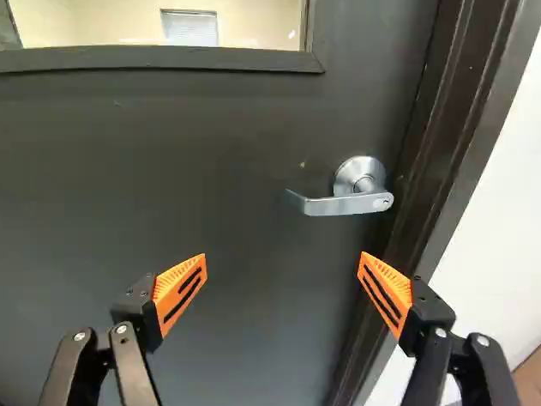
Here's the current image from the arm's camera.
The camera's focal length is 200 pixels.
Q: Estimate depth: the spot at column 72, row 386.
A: approximately 3.1 inches
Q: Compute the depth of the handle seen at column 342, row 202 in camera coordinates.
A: approximately 10.2 inches
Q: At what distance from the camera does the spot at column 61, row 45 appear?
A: approximately 8.6 inches
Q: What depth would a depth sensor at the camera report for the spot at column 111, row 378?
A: approximately 20.0 inches
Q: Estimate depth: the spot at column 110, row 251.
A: approximately 12.8 inches
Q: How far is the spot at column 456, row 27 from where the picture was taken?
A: approximately 8.6 inches
